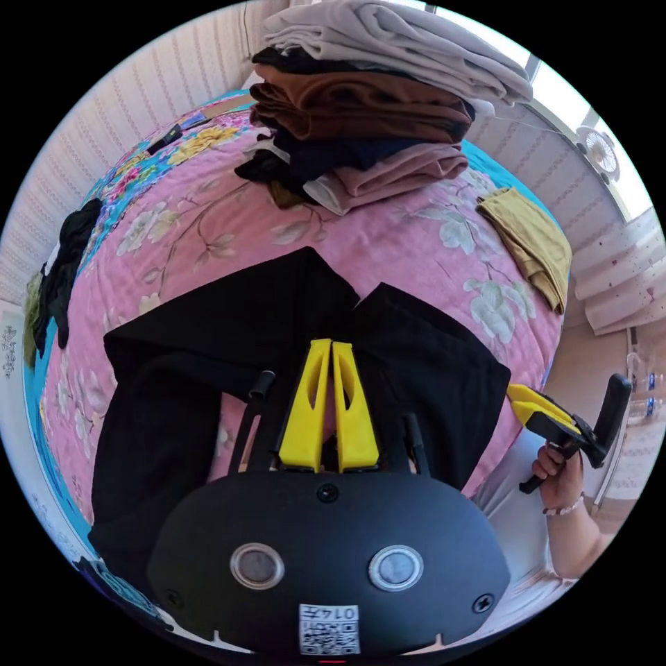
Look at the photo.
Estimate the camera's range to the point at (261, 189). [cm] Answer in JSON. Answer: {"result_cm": 24.6}
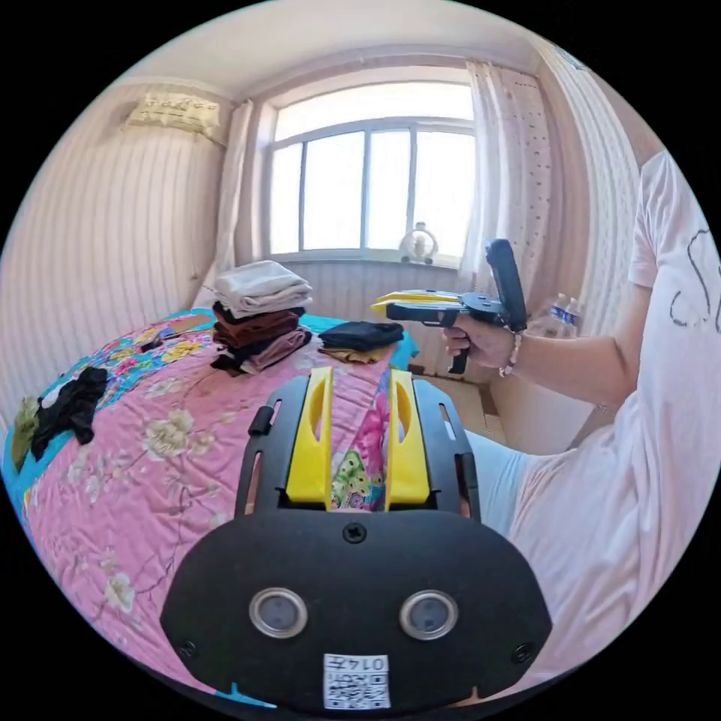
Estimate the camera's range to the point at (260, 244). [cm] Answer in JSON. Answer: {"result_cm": 190.4}
